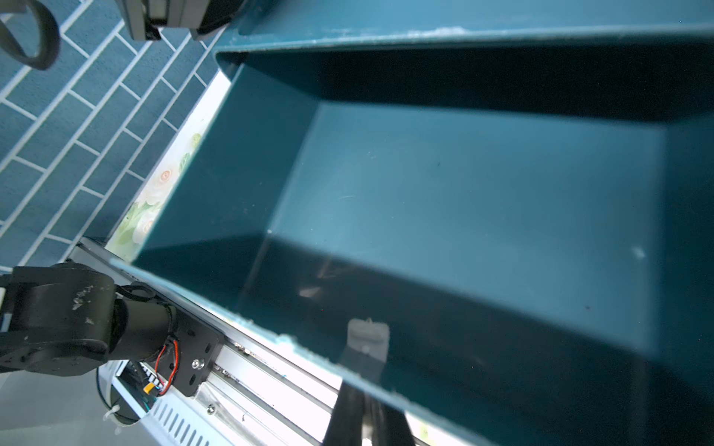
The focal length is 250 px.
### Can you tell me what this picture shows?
It looks down into an empty teal plastic container, with robot hardware and metal rails beside it and a brick-patterned surface in the corner.

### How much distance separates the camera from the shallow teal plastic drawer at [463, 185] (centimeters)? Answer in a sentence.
The camera is separated from the shallow teal plastic drawer at [463, 185] by 11.9 cm.

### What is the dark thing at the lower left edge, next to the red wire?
It looks like a black robot joint or motor housing.

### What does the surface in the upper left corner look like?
It has a blue-grey brick pattern with pale lines between the bricks.

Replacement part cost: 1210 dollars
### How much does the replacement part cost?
1210 dollars

